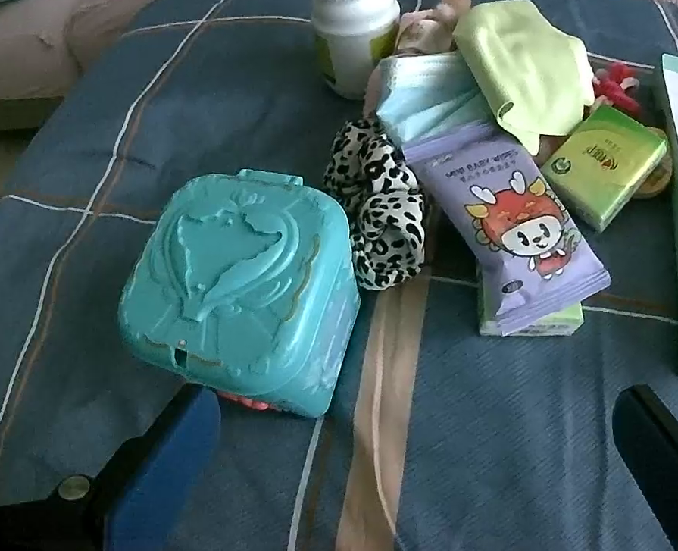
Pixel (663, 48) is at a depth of 0.281 m.
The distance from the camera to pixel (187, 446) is 0.094 m.
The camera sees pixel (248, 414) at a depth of 0.210 m.
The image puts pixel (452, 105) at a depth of 0.218 m.
